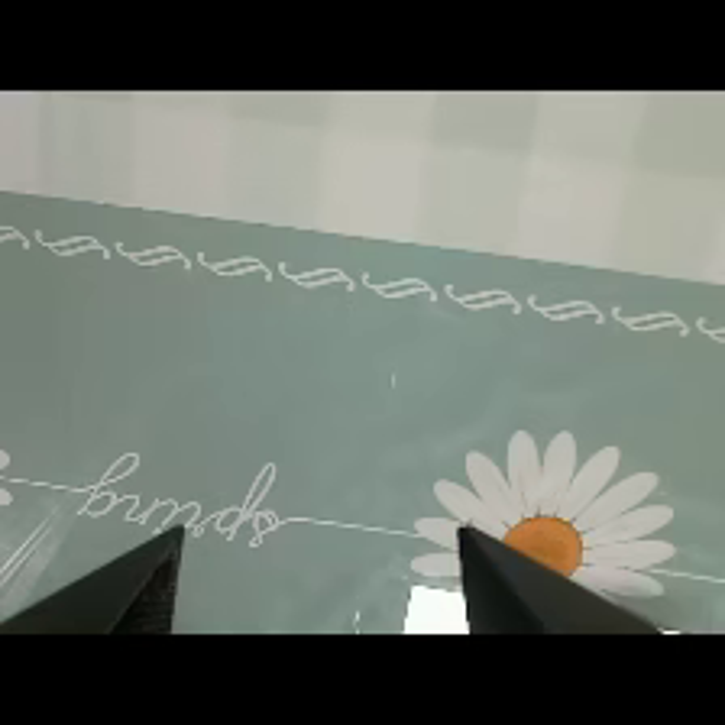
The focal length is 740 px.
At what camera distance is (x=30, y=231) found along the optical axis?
1.053 feet

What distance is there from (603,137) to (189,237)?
0.567ft

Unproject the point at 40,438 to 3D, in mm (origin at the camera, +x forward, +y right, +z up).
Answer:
(353, -130, -16)

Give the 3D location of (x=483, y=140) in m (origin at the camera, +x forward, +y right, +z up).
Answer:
(0.297, 0.067, 0.106)

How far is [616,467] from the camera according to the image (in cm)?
33.8

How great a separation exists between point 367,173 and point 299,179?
0.028 metres

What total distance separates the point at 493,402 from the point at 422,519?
6.6 cm

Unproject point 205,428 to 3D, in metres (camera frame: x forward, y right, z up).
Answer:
(0.345, -0.051, -0.011)

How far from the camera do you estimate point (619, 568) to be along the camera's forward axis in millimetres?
353

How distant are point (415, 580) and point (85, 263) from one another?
214 mm

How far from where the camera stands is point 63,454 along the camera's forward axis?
13.96 inches

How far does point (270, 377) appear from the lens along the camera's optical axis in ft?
1.100

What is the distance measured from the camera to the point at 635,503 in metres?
0.342

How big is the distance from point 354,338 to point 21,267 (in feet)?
0.491

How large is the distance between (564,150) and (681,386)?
0.114 m

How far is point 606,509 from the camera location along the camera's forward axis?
344 millimetres

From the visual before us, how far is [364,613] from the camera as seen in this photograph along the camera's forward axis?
372 mm

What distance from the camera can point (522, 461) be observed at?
0.340 m
